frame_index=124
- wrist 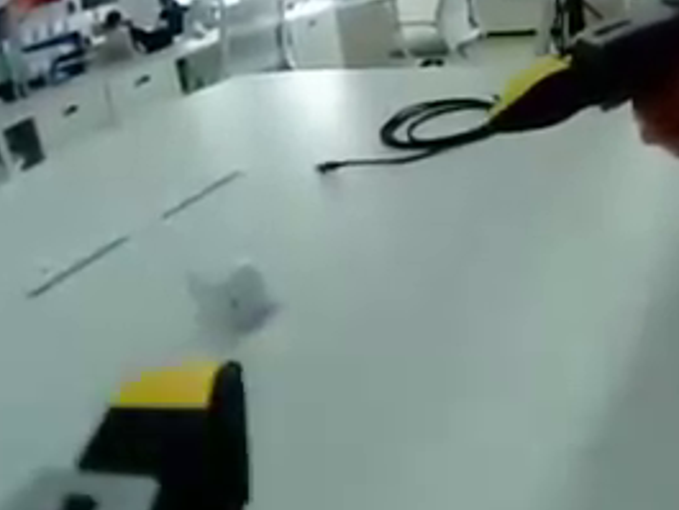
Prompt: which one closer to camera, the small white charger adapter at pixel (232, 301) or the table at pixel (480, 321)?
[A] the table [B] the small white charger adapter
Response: A

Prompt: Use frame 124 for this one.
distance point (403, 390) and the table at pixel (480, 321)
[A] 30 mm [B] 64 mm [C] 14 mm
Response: B

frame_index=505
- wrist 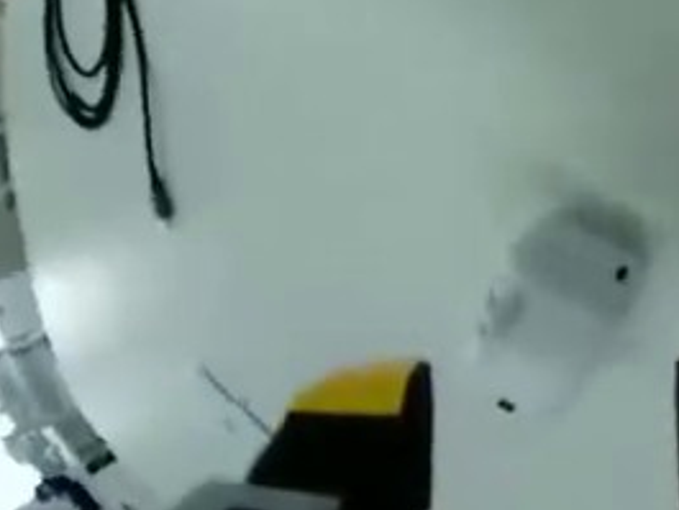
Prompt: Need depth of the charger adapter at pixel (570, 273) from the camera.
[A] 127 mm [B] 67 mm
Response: A

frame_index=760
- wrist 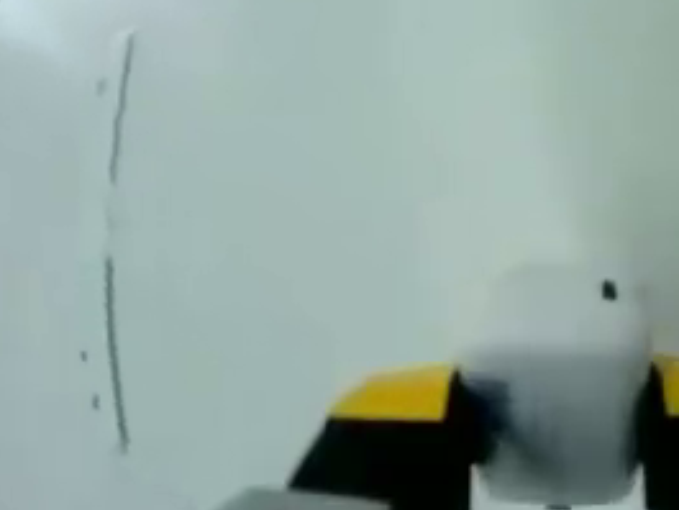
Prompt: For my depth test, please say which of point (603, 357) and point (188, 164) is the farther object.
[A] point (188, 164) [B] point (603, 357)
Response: A

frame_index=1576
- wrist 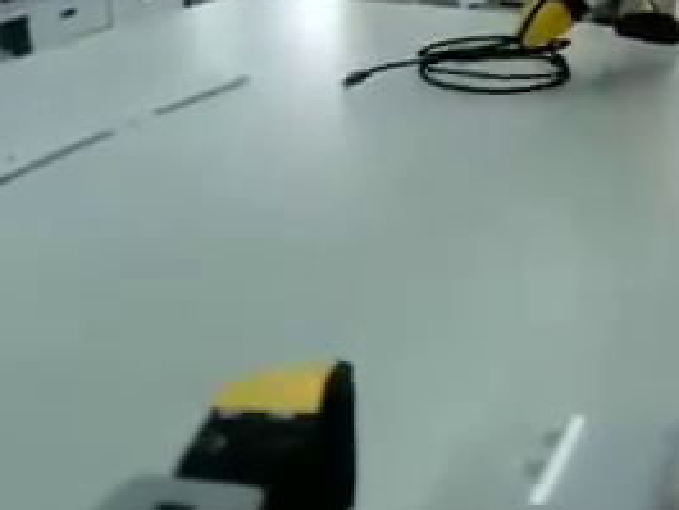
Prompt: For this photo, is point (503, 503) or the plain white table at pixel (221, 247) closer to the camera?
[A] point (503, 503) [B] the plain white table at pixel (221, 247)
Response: A

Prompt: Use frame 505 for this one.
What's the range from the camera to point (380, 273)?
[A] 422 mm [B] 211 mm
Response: B

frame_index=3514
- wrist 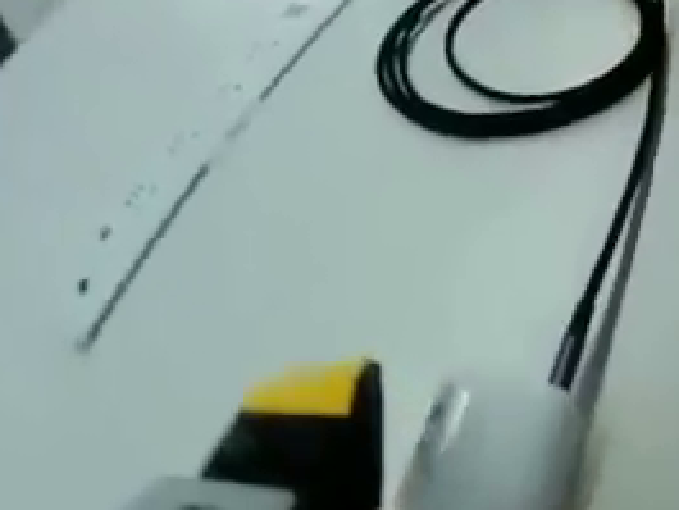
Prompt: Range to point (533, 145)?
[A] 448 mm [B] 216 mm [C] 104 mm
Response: B

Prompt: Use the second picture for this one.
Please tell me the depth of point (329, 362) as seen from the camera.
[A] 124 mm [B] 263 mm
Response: B

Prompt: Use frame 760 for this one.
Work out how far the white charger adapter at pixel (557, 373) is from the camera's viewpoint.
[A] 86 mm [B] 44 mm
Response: A

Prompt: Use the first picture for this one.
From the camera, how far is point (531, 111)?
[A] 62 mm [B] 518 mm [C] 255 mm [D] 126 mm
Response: C

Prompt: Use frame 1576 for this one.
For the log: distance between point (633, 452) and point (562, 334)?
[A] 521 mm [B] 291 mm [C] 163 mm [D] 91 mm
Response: D

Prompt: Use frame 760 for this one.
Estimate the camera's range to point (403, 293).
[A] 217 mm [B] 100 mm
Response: A

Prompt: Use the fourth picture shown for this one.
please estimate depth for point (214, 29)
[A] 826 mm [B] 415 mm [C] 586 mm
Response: A

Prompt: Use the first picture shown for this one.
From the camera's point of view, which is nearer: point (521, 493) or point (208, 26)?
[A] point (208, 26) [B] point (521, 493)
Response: B

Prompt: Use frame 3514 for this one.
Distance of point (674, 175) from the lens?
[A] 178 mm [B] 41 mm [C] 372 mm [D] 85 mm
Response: A

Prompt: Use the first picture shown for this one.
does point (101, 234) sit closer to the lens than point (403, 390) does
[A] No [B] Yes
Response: A

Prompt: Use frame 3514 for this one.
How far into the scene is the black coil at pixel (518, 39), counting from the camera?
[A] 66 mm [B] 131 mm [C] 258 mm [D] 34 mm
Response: C

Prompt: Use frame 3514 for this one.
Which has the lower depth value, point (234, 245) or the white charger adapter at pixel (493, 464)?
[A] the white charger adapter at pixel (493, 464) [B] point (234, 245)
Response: A

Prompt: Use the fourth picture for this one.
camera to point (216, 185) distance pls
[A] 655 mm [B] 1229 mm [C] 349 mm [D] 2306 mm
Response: C

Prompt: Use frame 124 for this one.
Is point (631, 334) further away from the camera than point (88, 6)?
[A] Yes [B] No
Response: B

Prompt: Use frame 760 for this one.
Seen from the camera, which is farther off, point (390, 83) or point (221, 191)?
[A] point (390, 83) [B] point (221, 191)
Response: B

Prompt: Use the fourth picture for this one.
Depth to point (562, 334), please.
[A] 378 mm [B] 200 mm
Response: B

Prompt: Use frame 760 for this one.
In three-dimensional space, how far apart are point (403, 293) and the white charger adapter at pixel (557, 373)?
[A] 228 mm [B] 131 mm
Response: B

